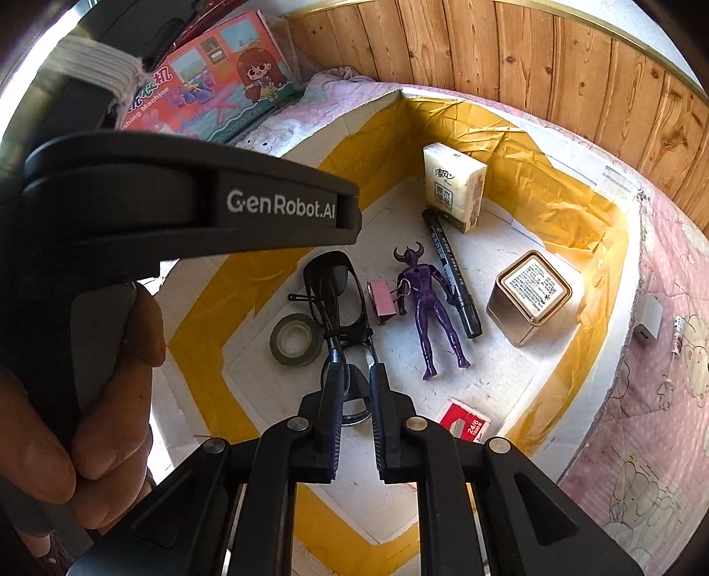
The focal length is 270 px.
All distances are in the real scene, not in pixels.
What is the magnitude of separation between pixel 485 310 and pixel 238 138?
57.9 centimetres

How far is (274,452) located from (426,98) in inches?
10.31

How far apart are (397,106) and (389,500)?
0.332 metres

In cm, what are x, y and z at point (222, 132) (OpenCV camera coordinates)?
(-31.7, -40.2, 50.7)

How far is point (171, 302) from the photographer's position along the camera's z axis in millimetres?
164

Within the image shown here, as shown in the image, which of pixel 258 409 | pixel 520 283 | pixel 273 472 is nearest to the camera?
pixel 273 472

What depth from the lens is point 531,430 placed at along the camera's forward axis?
0.112m

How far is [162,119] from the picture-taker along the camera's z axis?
0.382 meters

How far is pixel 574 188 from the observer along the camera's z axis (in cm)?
14.4

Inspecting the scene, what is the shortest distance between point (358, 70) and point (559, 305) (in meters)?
0.627

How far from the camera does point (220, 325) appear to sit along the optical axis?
21.4cm

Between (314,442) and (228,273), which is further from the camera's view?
(228,273)

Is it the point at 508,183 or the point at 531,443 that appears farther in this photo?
the point at 508,183

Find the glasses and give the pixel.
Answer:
(333, 288)

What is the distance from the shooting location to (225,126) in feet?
1.648

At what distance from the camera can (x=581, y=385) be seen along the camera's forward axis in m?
0.089

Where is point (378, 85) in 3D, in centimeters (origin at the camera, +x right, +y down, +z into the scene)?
(4.7, -42.0, 41.0)

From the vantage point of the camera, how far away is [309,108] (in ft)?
1.523
